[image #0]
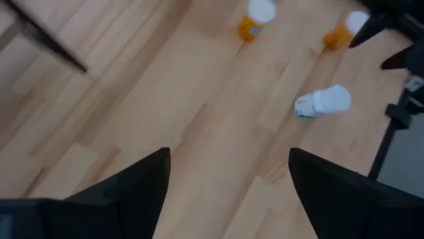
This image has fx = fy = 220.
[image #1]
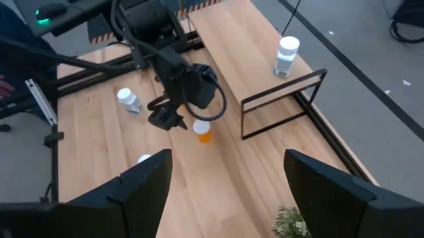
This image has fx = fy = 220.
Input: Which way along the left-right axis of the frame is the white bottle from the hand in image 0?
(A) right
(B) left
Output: A
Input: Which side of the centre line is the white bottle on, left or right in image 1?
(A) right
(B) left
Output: A
